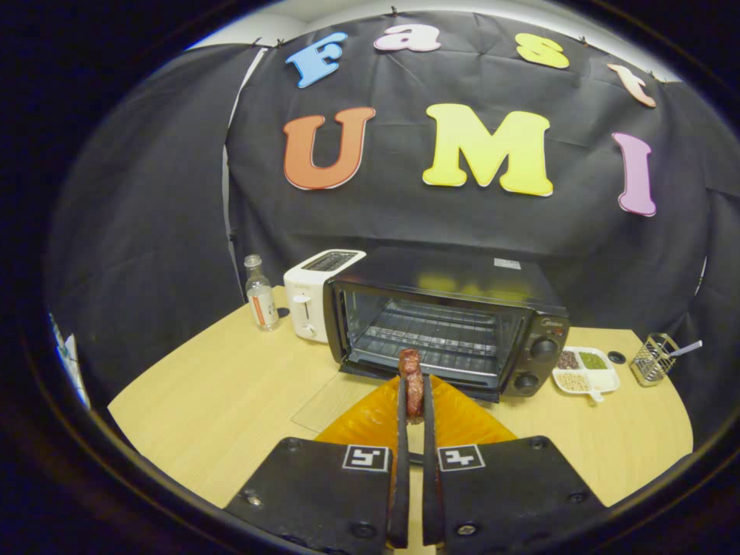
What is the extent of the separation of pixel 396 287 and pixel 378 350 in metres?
0.164

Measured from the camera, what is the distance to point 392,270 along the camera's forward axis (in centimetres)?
38.4

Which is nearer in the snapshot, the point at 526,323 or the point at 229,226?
the point at 526,323

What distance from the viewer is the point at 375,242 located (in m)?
0.695

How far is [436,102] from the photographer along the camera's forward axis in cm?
51.9

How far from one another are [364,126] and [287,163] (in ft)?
0.918

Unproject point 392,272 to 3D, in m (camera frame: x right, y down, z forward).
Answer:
(0.034, -0.009, 0.371)

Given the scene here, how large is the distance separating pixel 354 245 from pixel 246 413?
568 millimetres

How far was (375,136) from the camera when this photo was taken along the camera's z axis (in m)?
0.605

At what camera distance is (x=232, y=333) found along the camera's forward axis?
545 mm

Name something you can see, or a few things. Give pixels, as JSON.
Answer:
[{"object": "bench", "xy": [224, 401]}]

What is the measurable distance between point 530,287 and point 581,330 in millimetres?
364

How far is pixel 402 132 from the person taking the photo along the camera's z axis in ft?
1.902

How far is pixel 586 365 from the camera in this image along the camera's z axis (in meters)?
0.309

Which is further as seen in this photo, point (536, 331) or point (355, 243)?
point (355, 243)

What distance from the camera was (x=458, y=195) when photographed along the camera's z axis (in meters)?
0.585

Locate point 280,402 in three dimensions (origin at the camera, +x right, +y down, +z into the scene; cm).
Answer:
(-16.2, 23.4, 34.5)

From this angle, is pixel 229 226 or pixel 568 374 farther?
pixel 229 226
